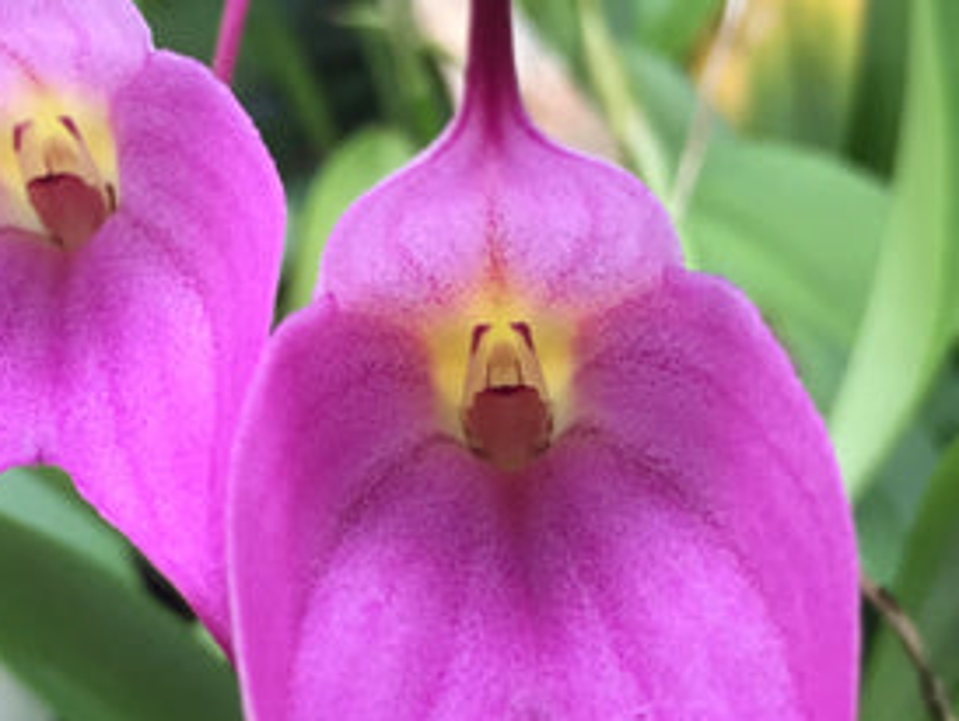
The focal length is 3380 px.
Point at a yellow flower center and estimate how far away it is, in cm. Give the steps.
Location: (502, 379)
Edges: (491, 299), (516, 470)
Apparent size = √((516 - 491)² + (470 - 299)²) = 173 px
Real size ≈ 1.5 cm
Distance = focal length · real size / apparent size = 3380 · 1.5 / 173 = 29.3 cm
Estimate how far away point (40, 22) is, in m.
0.284
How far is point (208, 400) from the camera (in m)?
0.282
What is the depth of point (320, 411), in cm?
27.3
